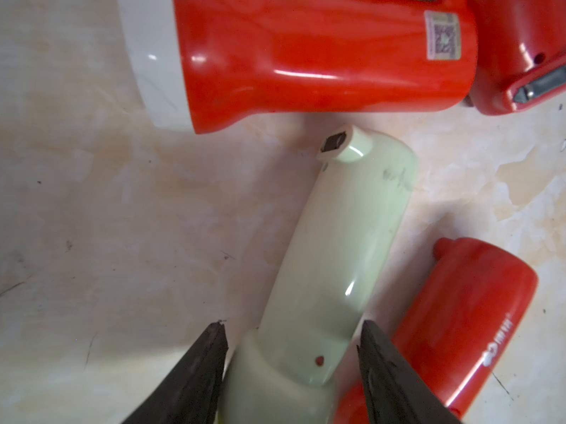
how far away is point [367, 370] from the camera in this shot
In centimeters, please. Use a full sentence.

The distance between the lens and point [367, 370] is 8.8 cm.

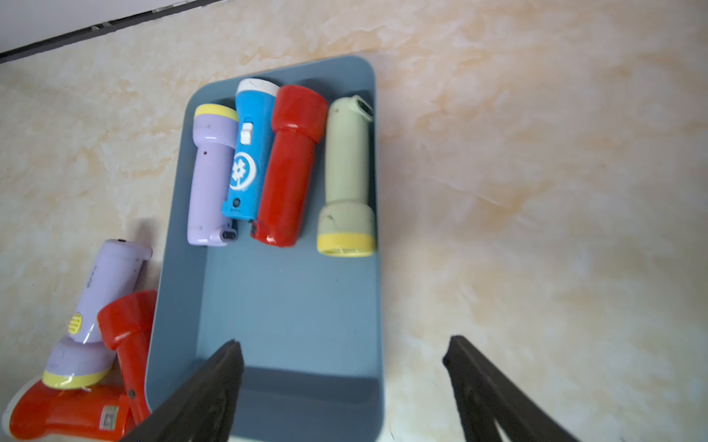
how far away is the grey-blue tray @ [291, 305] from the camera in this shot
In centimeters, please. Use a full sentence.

The distance between the lens and the grey-blue tray @ [291, 305] is 21.5 cm.

